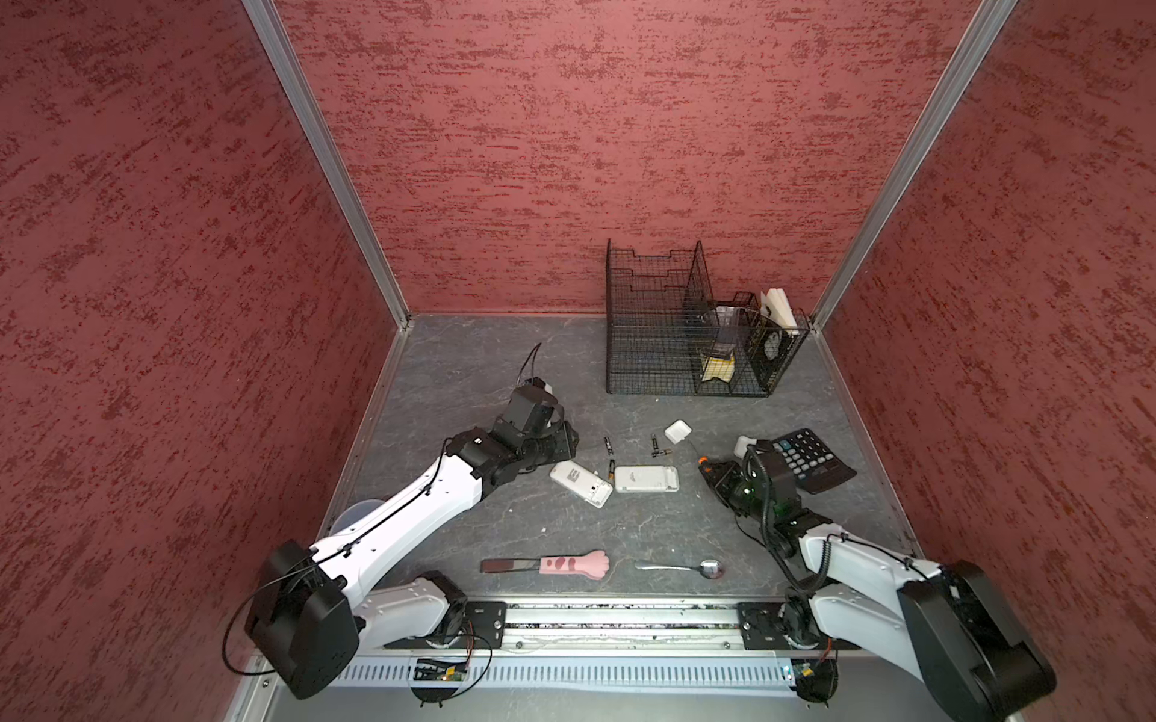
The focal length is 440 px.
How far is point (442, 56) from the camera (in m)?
0.779
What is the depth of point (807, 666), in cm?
73.0
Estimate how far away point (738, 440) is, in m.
0.987
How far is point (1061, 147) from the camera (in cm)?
63.8
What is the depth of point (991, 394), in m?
0.735
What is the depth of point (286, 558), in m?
0.413
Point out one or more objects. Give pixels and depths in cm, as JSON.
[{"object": "metal spoon", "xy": [712, 569], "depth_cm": 79.4}, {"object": "black wire basket", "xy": [667, 334], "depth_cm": 120.5}, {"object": "white papers in basket", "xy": [773, 304], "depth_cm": 99.8}, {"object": "pink cat paw knife", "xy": [595, 565], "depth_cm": 79.6}]
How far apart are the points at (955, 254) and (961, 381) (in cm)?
23.8
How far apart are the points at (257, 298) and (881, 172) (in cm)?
125.0
